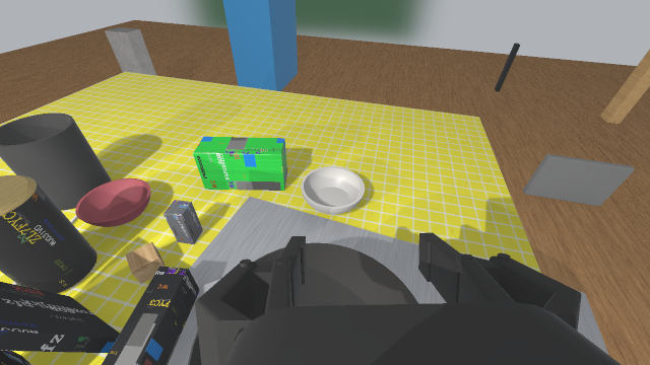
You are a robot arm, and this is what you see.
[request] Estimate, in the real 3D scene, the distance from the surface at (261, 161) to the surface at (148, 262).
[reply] roughly 184 millimeters
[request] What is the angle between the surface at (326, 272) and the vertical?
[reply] roughly 12°
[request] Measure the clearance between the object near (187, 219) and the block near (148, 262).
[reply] roughly 24 millimeters
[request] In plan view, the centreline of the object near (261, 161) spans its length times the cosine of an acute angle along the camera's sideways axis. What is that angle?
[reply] roughly 0°
